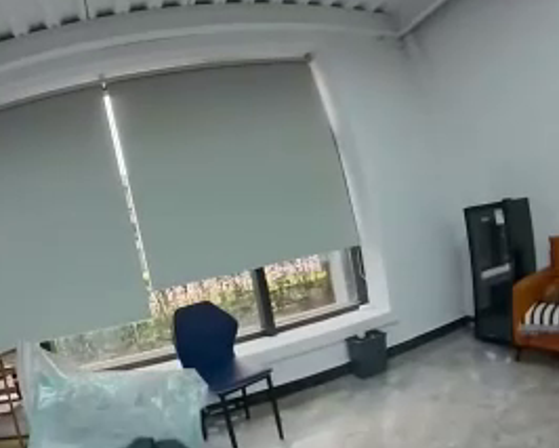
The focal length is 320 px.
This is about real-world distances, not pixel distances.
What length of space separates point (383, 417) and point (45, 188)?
107.86 inches

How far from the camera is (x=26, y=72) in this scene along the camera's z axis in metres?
1.778

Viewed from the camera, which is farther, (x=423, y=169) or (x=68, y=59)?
(x=423, y=169)

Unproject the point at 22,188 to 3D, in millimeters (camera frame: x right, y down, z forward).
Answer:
(-1796, -341, 1792)

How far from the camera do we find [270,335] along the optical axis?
8.254ft

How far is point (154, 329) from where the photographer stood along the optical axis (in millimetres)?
2187

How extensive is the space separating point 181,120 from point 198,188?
21.89 inches

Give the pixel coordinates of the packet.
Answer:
(101, 398)

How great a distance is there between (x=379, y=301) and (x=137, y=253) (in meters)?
2.063

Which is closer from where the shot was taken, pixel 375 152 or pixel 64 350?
pixel 64 350

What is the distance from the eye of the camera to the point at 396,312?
2771 mm

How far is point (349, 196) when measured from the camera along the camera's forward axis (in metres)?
2.953

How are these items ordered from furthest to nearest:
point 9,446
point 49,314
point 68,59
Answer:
1. point 68,59
2. point 49,314
3. point 9,446

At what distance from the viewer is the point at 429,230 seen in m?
3.061

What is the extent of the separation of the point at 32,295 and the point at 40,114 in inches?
55.62

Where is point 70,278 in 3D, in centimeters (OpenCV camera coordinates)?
(-143.1, 35.4, 185.3)

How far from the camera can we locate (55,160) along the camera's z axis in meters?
1.931

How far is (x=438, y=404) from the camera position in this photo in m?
1.837
